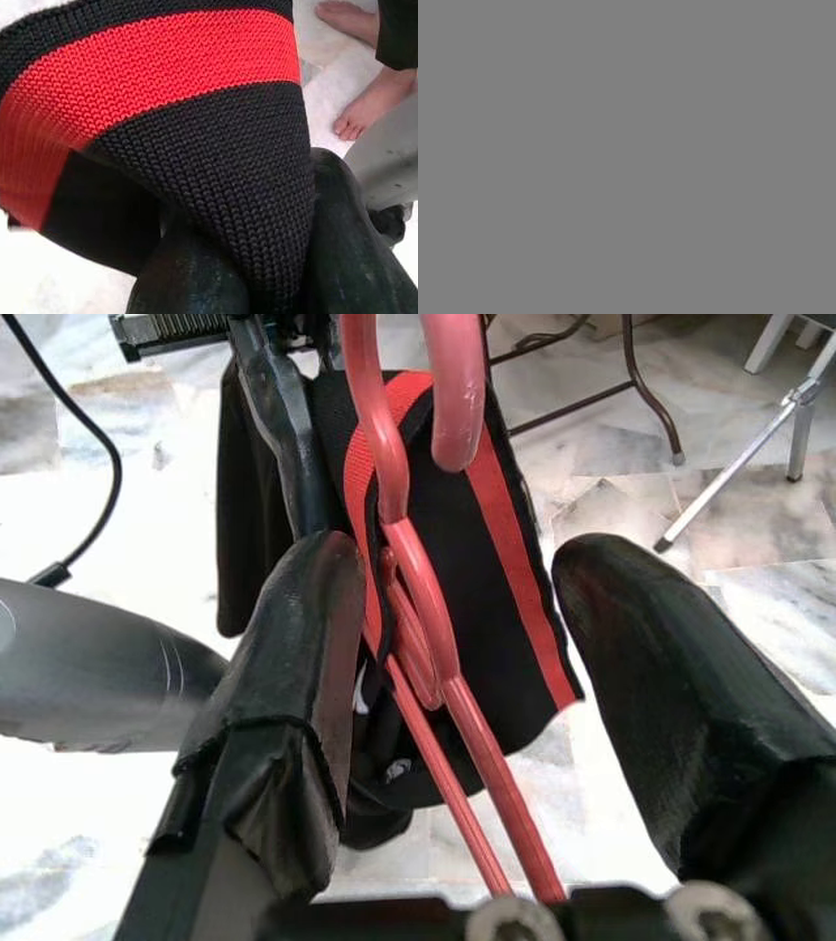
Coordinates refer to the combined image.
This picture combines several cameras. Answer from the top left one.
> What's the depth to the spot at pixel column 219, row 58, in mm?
That's 67 mm.
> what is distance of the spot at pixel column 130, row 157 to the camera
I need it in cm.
Its depth is about 6.4 cm.
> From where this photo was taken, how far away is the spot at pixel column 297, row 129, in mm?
I'd estimate 72 mm.
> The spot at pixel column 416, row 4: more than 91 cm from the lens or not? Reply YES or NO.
NO
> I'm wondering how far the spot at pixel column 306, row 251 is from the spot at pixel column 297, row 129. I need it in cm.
Close to 1.9 cm.
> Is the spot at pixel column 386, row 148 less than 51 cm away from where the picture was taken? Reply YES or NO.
YES
